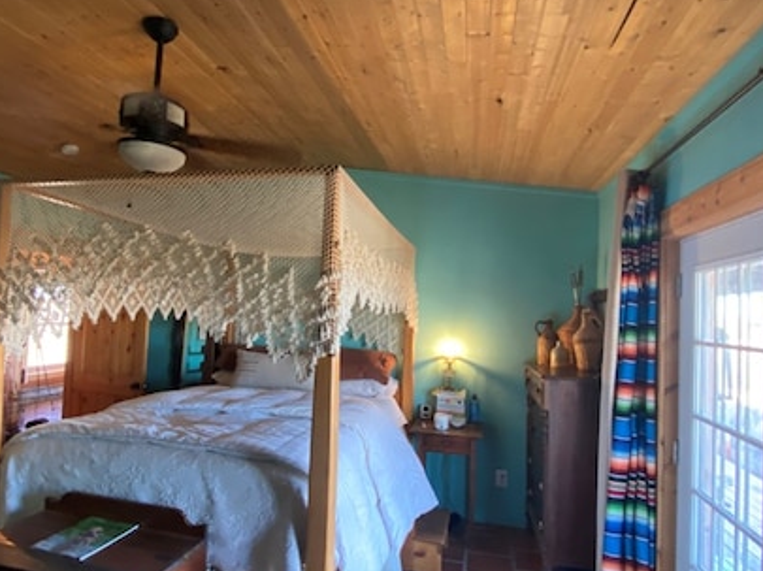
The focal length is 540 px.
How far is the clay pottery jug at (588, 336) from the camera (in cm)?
310.4
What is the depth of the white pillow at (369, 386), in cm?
336.5
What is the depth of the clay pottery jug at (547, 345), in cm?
346.1
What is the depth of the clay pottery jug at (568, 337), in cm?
326.4
